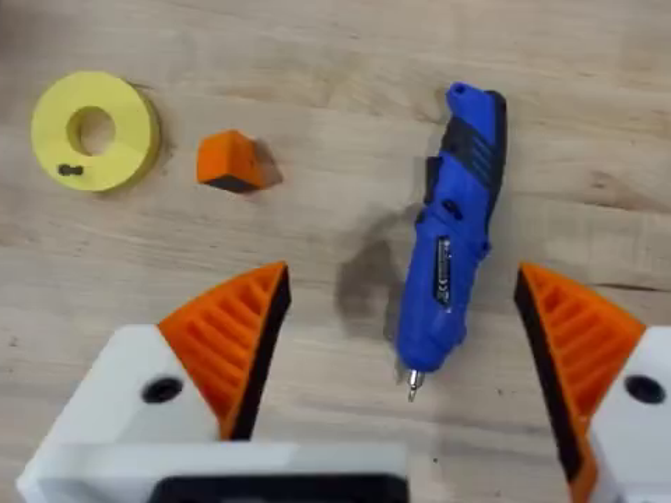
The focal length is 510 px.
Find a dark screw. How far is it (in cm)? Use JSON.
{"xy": [69, 171], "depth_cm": 36.8}
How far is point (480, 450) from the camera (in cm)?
39.5
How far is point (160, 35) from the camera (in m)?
0.393
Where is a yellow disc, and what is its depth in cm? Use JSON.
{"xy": [94, 132], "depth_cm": 39.2}
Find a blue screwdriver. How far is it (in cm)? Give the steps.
Pixel: (453, 252)
Edges: (427, 373), (480, 89)
Size in pixels = √((480 − 427)² + (373 − 89)²) = 289 px
Real size ≈ 20.2 cm
Depth = focal length × real size ÷ size in pixels = 510 × 20.2 ÷ 289 = 35.6 cm
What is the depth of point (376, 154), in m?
0.393
